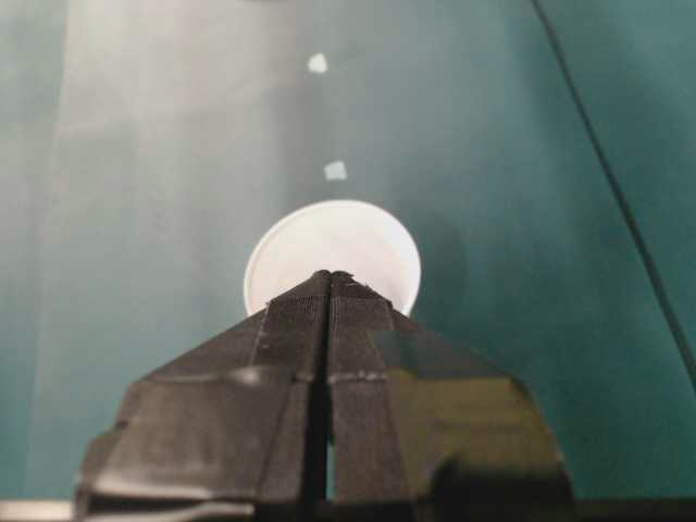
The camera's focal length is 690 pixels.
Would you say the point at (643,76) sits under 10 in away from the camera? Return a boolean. False
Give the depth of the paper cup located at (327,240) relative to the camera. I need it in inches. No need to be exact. Looks like 13 in.
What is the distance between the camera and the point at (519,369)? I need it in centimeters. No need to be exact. About 34 cm from the camera.
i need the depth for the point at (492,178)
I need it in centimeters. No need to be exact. I'd say 40 cm.
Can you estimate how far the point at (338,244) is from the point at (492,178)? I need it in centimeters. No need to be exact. roughly 12 cm
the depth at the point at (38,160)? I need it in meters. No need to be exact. Estimated at 0.46 m.
